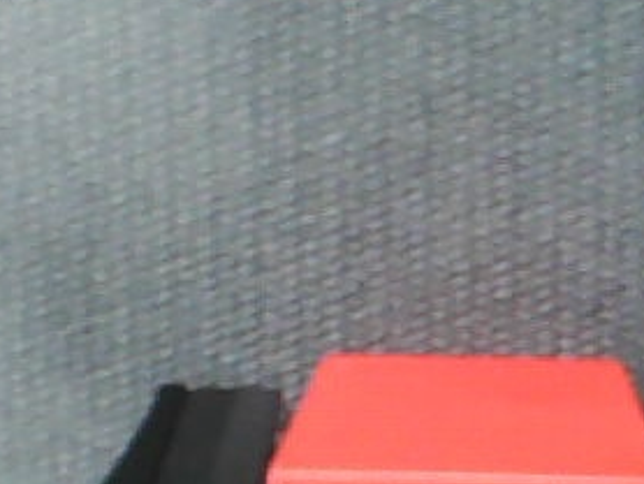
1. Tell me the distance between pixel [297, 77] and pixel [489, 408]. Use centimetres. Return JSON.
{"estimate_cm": 4.1}
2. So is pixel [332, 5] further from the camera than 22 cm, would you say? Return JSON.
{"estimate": false}
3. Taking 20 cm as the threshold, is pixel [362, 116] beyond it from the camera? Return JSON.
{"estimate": false}
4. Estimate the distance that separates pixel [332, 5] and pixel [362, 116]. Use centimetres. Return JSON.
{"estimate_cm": 1.2}
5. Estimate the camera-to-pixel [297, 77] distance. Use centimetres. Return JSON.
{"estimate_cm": 12.3}
